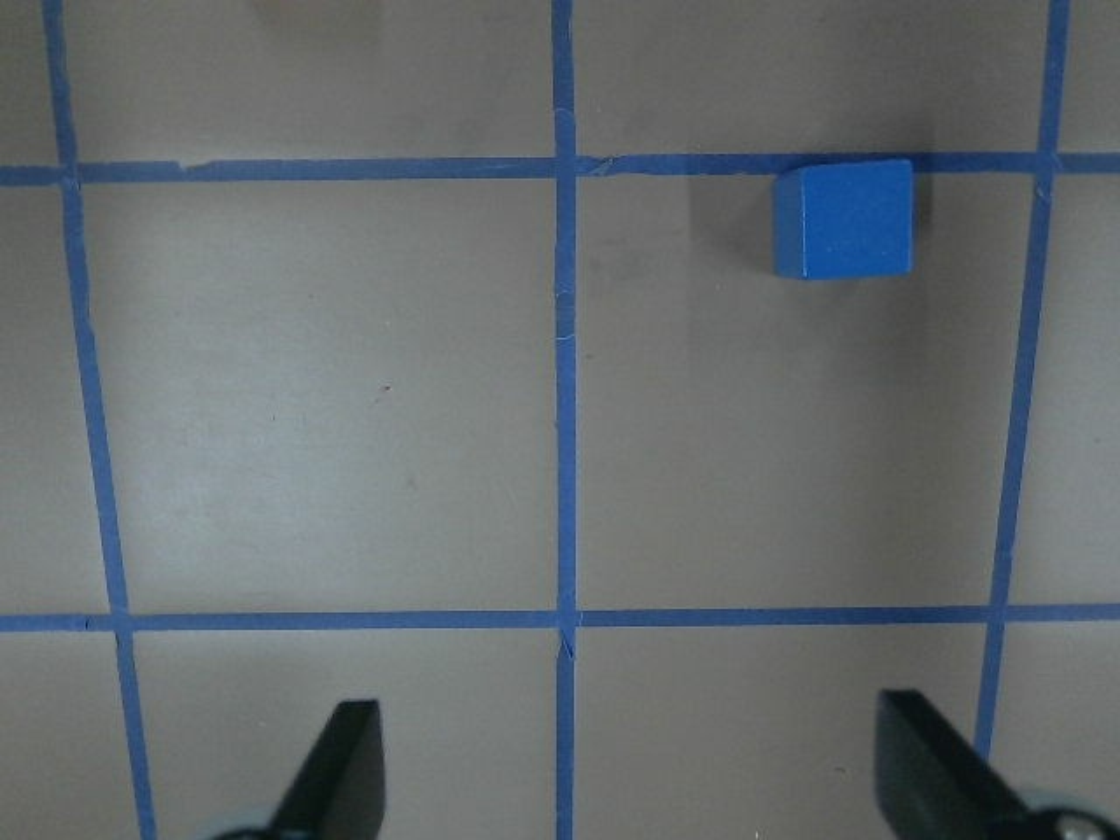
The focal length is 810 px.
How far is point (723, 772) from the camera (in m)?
0.468
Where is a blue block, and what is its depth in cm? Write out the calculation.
Position in the image: (842, 214)
Opposite edges: (774, 224), (912, 216)
Apparent span = √((912 - 774)² + (224 - 216)²) = 138 px
True span ≈ 6.2 cm
Depth = focal length · true span / apparent span = 810 · 6.2 / 138 = 36.4 cm
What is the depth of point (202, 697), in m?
0.457
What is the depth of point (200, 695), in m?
0.456
